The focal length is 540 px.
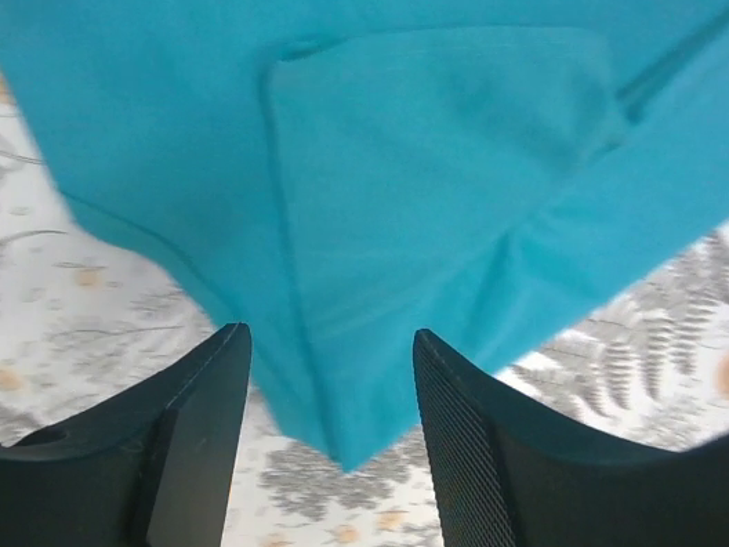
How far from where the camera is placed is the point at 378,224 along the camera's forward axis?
0.254 meters

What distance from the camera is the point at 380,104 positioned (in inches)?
9.33

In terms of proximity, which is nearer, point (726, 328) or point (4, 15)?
point (4, 15)

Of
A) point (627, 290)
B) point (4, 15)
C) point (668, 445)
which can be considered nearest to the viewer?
point (4, 15)

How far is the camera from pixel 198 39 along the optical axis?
221 millimetres

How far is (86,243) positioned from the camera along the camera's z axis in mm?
252

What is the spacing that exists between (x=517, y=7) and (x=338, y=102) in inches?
3.32

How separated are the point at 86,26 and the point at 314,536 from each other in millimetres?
300

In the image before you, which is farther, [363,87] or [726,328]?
[726,328]

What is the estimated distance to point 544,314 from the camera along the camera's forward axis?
0.918 feet

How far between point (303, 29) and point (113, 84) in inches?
3.31

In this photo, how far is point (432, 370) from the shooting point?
0.118 metres

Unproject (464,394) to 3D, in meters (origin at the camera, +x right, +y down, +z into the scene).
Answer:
(0.017, 0.021, 0.096)

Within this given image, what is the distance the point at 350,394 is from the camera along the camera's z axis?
0.284 m

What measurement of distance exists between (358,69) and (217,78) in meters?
0.060

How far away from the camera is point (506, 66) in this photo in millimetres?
237

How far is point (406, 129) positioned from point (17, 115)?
17.3 cm

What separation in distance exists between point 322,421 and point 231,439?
0.171 metres

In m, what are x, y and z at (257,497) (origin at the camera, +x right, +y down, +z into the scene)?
(-0.063, 0.133, 0.316)

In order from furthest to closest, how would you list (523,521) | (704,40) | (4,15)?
1. (704,40)
2. (4,15)
3. (523,521)

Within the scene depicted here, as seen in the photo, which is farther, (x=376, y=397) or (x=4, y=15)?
(x=376, y=397)

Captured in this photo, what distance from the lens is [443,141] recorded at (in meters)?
0.244

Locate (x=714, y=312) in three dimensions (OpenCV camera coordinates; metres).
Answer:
(0.188, 0.021, 0.300)
